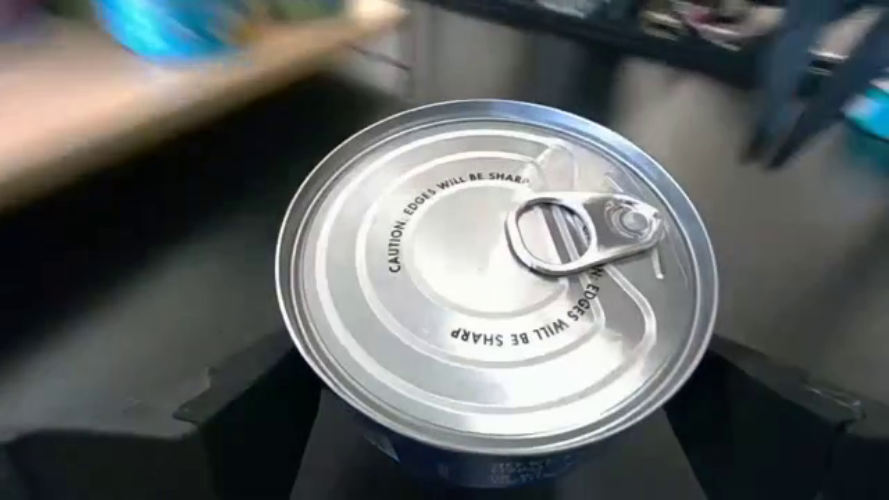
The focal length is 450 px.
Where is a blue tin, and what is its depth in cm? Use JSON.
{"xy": [171, 29], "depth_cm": 23.8}
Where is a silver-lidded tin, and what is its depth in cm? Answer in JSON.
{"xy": [497, 356], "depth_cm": 7.6}
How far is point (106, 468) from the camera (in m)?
0.044
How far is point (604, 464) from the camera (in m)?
0.152
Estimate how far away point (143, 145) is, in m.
0.252
